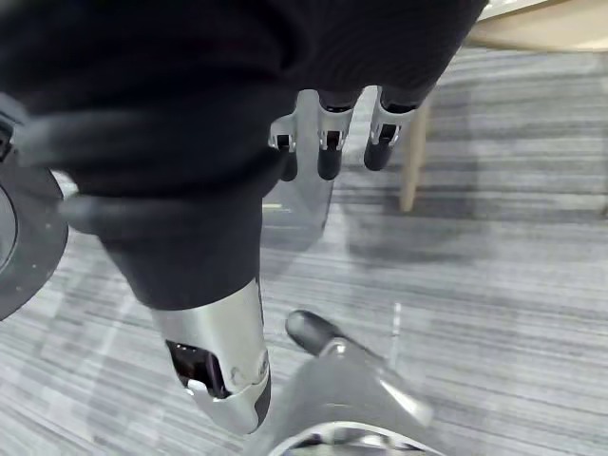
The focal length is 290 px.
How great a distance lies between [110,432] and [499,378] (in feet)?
2.815

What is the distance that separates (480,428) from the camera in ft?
1.575

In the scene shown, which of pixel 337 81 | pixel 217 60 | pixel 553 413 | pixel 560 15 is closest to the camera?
pixel 217 60

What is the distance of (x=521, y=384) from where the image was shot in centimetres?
48.3

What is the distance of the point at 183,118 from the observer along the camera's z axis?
0.143 ft

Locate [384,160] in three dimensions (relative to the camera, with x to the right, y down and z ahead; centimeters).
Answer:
(5.3, -4.8, 17.1)

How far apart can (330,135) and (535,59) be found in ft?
2.788

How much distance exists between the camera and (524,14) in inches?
8.72

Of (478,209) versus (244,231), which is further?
(478,209)

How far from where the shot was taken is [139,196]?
0.158 ft

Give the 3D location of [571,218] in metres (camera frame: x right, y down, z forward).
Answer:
(0.531, -0.039, 0.541)

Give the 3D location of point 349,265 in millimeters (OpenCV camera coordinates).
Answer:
(120, 59, 644)

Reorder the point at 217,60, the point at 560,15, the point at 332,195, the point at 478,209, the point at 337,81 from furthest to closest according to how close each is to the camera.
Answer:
the point at 332,195 > the point at 478,209 > the point at 560,15 > the point at 337,81 > the point at 217,60

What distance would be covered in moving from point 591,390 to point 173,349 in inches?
26.79

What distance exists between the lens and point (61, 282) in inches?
37.48

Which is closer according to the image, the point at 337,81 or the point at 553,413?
the point at 337,81

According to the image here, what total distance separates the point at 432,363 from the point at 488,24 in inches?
20.42

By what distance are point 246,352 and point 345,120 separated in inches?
4.93

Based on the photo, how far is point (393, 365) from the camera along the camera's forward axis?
0.551 meters

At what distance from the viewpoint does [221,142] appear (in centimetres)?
4.8

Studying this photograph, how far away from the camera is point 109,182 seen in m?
0.048

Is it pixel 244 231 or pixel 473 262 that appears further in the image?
pixel 473 262

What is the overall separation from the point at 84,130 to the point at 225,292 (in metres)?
0.036
